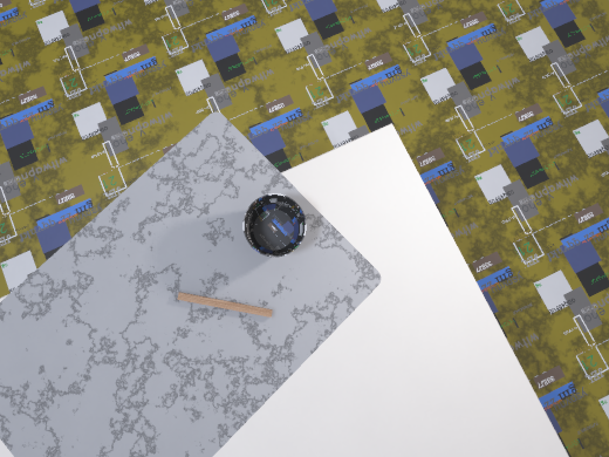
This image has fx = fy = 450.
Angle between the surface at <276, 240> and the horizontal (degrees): 0 degrees
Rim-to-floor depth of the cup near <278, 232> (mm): 75 mm
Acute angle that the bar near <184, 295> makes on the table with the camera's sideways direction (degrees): 10 degrees
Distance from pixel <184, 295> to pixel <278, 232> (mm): 181 mm
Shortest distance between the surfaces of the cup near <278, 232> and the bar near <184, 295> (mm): 86 mm
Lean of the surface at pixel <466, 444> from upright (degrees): 90 degrees
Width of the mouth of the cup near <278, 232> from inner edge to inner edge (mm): 92 mm
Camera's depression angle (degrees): 83 degrees
